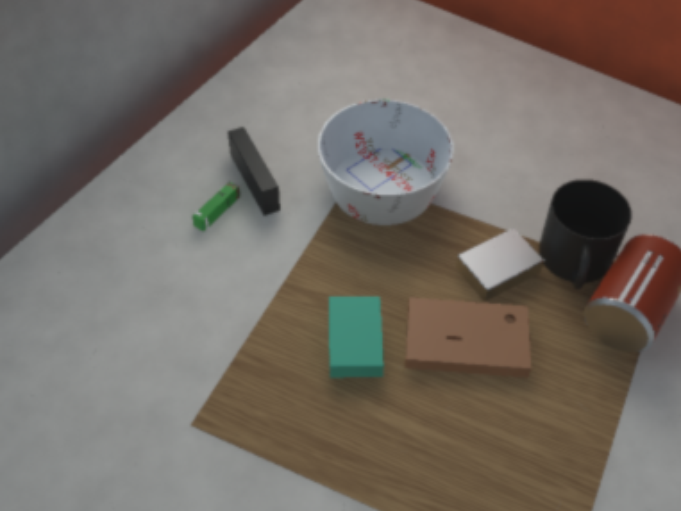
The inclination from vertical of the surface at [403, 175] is 90°.
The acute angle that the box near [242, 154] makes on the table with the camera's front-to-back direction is 26°.
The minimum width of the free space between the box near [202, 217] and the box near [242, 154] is 1.3 centimeters.
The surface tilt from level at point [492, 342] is 0°.
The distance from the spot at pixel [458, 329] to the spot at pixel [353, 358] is 11.5 centimeters.
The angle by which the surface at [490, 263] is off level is 0°.
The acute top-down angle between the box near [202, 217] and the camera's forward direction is 34°.
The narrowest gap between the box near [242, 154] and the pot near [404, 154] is 5.3 centimeters.
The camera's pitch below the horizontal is 52°.
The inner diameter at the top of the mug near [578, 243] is 8.2 centimeters.
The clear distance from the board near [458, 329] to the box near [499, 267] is 1.3 centimeters.
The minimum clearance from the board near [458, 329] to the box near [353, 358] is 2.3 centimeters.
